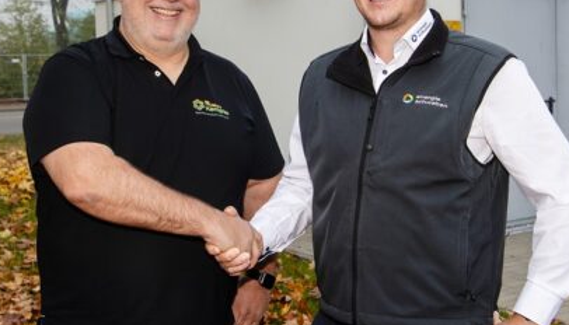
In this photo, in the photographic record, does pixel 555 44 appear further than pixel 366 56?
Yes

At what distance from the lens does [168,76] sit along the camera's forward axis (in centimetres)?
257

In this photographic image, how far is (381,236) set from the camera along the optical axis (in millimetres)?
2289

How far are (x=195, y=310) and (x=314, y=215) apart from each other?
442 millimetres

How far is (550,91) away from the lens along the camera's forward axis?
8.53 metres

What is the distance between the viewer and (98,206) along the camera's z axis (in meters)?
2.21

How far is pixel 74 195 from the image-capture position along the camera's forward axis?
221 centimetres

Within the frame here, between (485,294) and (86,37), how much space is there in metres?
33.7

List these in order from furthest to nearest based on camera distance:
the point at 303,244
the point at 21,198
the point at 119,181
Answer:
the point at 21,198 > the point at 303,244 > the point at 119,181

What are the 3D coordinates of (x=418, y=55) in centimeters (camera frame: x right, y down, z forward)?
(36, -29, 232)

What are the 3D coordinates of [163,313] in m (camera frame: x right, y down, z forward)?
(-0.34, 0.42, 2.44)

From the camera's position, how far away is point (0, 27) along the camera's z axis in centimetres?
3297

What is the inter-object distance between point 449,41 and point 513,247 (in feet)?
19.2

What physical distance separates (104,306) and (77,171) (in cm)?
42

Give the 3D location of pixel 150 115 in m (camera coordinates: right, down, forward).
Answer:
(-0.38, -0.13, 2.45)

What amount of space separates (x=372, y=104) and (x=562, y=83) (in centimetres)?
686

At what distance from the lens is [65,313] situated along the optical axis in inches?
95.4

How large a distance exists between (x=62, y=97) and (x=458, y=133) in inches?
41.6

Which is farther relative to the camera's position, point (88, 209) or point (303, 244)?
point (303, 244)

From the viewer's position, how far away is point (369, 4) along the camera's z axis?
2380 mm

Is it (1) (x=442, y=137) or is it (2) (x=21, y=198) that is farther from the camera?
(2) (x=21, y=198)

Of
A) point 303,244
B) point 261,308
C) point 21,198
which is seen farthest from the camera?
point 21,198

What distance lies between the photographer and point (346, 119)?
2.39 meters
